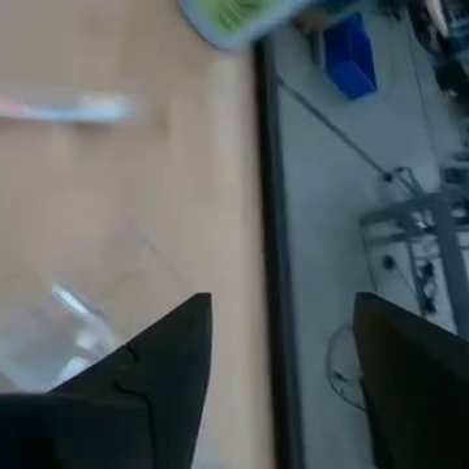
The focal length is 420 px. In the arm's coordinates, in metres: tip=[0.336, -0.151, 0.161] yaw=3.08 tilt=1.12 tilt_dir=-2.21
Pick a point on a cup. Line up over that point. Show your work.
Cup: pixel (71, 326)
Spot straight below the gripper: (10, 378)
Gap right in the image ≈ 0.025 m
Gap up in the image ≈ 0.031 m
Image right, in the arm's axes = (cos(yaw), sin(yaw)) = (cos(3.08), sin(3.08)) = (-0.998, 0.062)
Image up, in the arm's axes = (-sin(yaw), cos(yaw)) = (-0.062, -0.998)
Move = gap right · image right + gap up · image up = 0.025 · (-0.998, 0.062) + 0.031 · (-0.062, -0.998) = (-0.027, -0.029) m
Goal = tip + move = (0.336, -0.151) + (-0.027, -0.029) = (0.309, -0.180) m
Length of the move = √((-0.027)² + (-0.029)²) = 0.040 m
Already lined up (within 0.02 m)? 0.040 ≥ 0.02, so no
